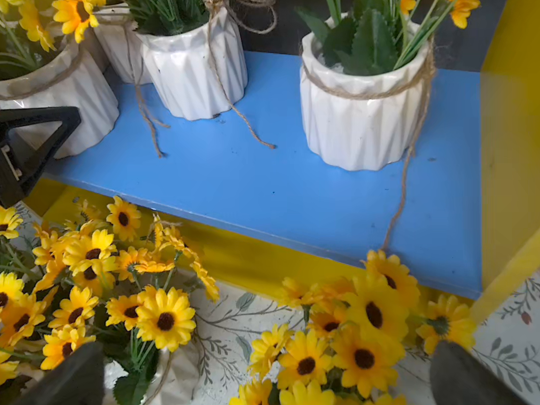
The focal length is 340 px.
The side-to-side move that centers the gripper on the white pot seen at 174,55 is 8.6 cm to the left.
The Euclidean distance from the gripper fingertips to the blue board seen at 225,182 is 20.0 cm.
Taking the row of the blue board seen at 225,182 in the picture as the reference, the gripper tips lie below it.
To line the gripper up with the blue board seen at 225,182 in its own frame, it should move 4.4 cm to the left and 4.9 cm down.
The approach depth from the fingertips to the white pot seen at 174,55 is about 23.1 cm.
